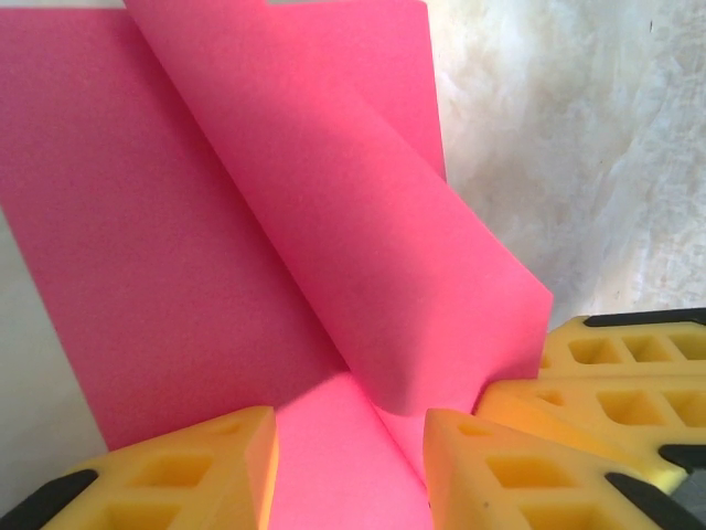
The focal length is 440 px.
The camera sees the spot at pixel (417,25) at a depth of 10 centimeters.
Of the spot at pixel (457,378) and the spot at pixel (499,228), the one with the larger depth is the spot at pixel (499,228).
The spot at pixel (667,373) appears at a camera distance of 9 centimeters.
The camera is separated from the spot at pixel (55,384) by 7 centimeters.
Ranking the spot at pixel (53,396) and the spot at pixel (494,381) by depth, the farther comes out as the spot at pixel (494,381).
